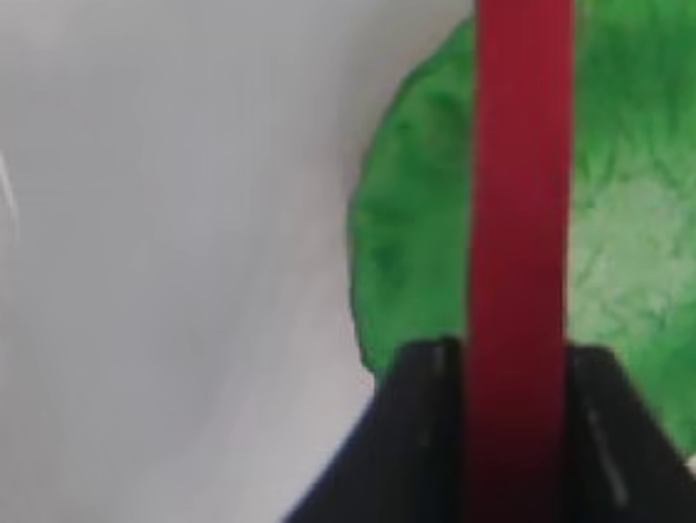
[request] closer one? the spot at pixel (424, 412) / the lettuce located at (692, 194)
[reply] The spot at pixel (424, 412), I think.
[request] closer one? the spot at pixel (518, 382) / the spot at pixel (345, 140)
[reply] The spot at pixel (518, 382), I think.
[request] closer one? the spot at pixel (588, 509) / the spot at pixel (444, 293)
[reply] The spot at pixel (588, 509), I think.
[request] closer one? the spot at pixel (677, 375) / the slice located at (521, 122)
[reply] The slice located at (521, 122), I think.
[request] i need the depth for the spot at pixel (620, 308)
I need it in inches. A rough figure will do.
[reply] The spot at pixel (620, 308) sits about 10 inches away.
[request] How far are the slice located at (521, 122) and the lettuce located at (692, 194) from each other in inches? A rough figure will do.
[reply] Around 7 inches, point to point.
